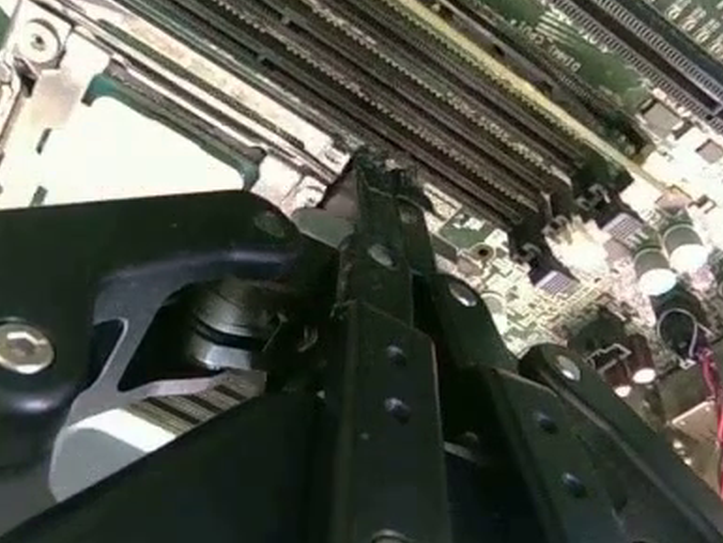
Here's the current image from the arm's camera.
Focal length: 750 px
**Question:** How far does the surface at (x=310, y=275) lie from the point of view of this shot? (in centimetres) No need to be exact. Just the number.
**Answer:** 12

**Question:** How far does the surface at (x=194, y=363) lie from the point of view of this shot? (in centimetres) No need to be exact. Just the number.
**Answer:** 11

**Question:** How far does the surface at (x=273, y=147) lie from the point of view of this shot? (in centimetres) No need to be exact. Just the number.
**Answer:** 17

**Question:** How far does the surface at (x=637, y=536) lie from the point of view of this shot? (in centimetres) No need to be exact. Just the number.
**Answer:** 10

**Question:** How far does the surface at (x=481, y=115) lie from the point of view of this shot? (in centimetres) No need to be exact. Just the number.
**Answer:** 16

**Question:** How far does the surface at (x=391, y=399) lie from the point of view of this shot? (in centimetres) No need to be exact. Just the number.
**Answer:** 8

**Question:** Camera-to-surface at (x=72, y=508) range? (in centimetres) No need to be exact. Just the number.
**Answer:** 6

**Question:** What's the 3D distance the surface at (x=310, y=275) to the surface at (x=391, y=399)? (in centimetres) No need to be exact. Just the number.
**Answer:** 4

